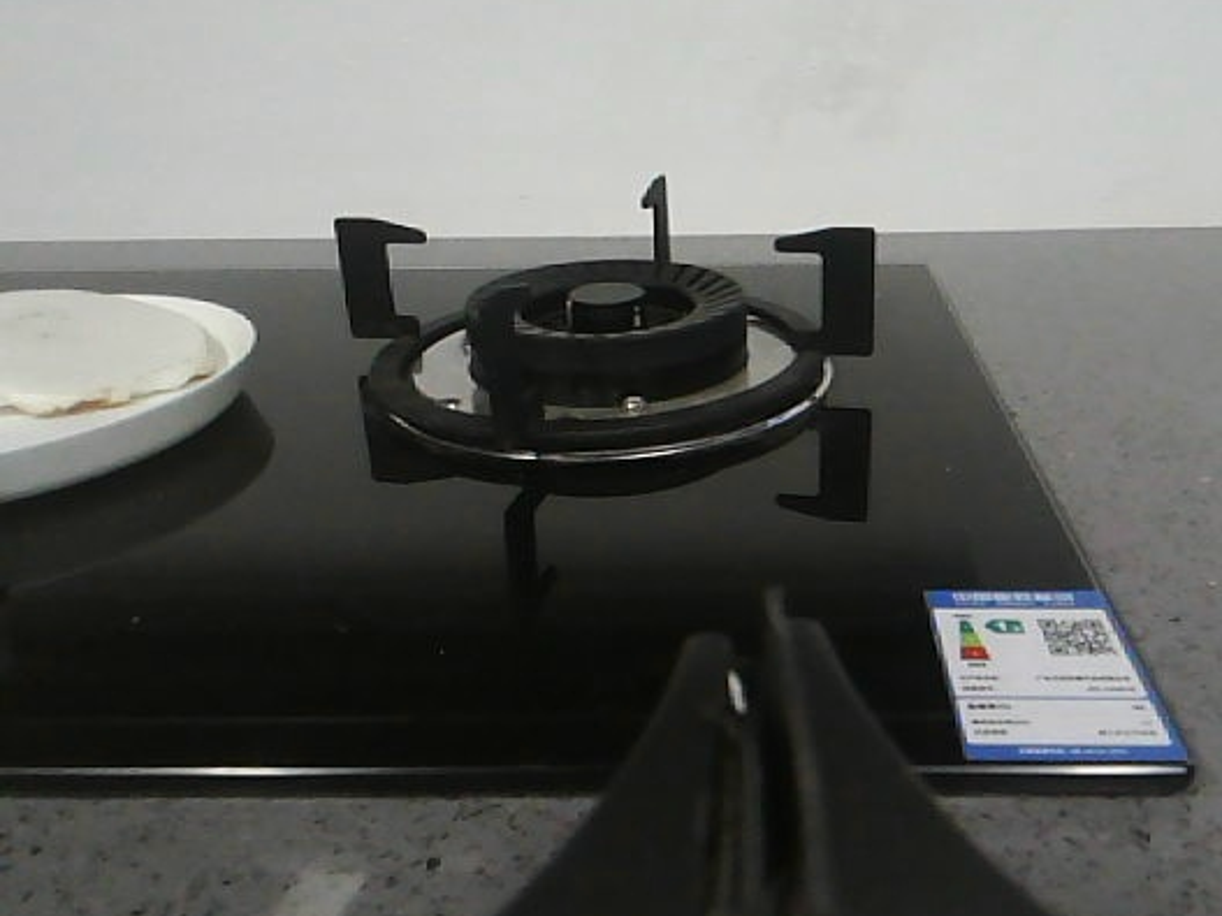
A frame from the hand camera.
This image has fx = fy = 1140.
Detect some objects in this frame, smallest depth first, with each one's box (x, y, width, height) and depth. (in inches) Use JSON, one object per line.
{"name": "white plate", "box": [0, 295, 255, 206], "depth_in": 14.1}
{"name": "white flatbread", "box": [0, 290, 223, 125], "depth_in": 17.4}

